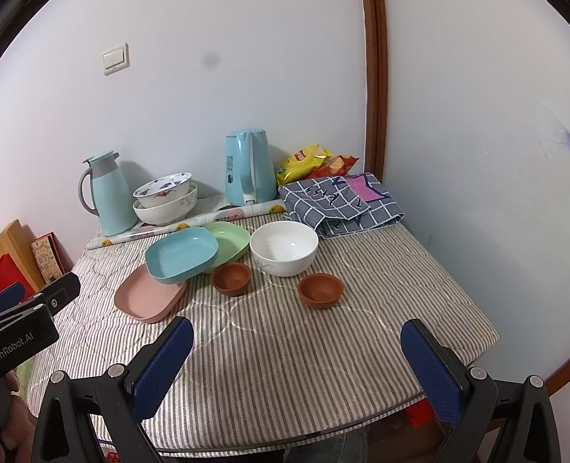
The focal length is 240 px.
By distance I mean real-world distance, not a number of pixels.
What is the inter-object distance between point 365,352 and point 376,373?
3.7cm

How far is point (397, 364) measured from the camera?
0.274 metres

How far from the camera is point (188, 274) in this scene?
0.382 metres

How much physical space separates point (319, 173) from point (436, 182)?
0.327 m

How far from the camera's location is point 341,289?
1.204 feet

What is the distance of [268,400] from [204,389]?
0.287 feet

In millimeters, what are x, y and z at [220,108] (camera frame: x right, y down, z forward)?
(-194, -370, 649)

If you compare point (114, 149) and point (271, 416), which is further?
point (114, 149)

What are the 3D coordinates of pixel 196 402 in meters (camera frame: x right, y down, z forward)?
(-0.119, 0.218, 0.245)

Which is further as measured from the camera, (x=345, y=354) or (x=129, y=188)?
(x=129, y=188)

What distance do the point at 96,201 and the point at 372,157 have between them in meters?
0.898

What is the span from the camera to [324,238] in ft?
1.733

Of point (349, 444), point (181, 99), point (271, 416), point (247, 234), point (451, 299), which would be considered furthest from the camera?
point (181, 99)

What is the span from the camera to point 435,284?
0.390m

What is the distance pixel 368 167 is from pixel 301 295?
2.088ft

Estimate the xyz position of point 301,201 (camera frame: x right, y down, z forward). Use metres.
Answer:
(0.037, -0.068, 0.545)

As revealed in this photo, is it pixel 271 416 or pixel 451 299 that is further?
pixel 451 299

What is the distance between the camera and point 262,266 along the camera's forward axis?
409mm

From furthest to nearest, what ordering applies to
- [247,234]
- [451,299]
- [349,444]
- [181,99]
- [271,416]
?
[181,99] > [247,234] > [451,299] > [349,444] > [271,416]

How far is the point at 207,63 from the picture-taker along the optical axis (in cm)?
56.8

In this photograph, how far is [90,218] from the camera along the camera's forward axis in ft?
2.252

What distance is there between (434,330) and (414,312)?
0.153 ft

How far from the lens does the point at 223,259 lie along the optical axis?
0.494 m
